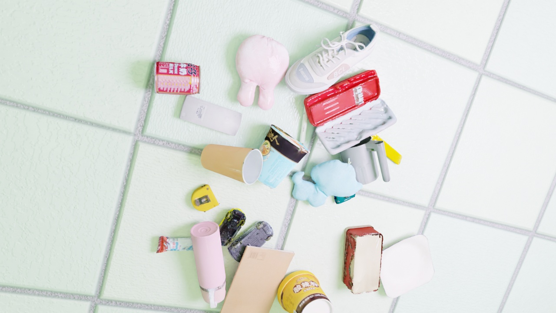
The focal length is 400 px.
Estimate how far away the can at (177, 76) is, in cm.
83.5
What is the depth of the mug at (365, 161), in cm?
96.6
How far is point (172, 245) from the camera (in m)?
0.926
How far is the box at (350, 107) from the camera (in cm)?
95.0
